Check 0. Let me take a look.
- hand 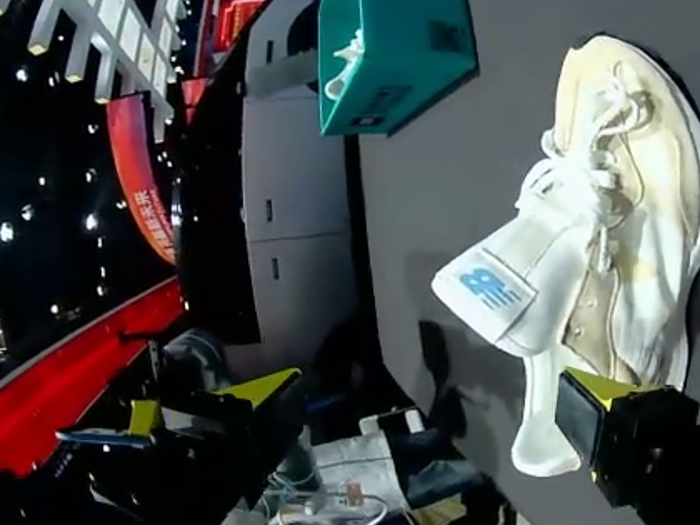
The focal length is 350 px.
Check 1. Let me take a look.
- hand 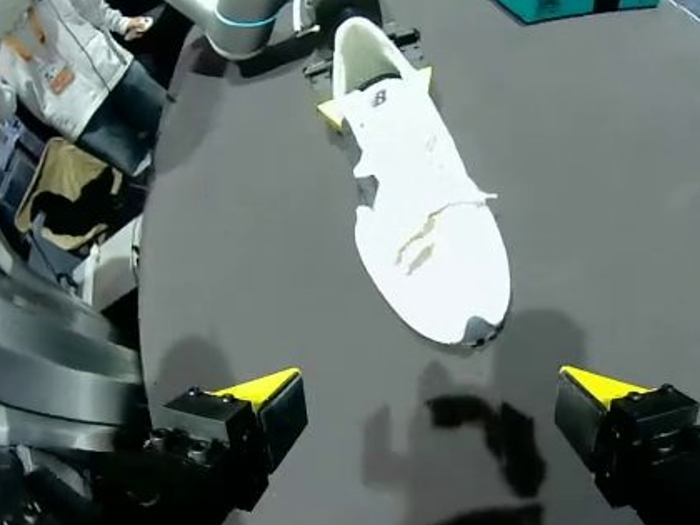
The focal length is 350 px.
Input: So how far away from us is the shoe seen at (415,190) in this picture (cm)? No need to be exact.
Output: about 23 cm
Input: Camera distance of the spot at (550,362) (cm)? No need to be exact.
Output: about 23 cm
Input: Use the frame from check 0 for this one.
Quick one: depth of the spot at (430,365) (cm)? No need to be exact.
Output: about 66 cm
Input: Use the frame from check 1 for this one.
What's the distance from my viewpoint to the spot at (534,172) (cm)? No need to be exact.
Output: about 29 cm
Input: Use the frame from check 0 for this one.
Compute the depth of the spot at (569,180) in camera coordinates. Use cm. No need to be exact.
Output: about 15 cm
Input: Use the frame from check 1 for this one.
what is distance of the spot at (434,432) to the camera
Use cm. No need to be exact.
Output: about 24 cm
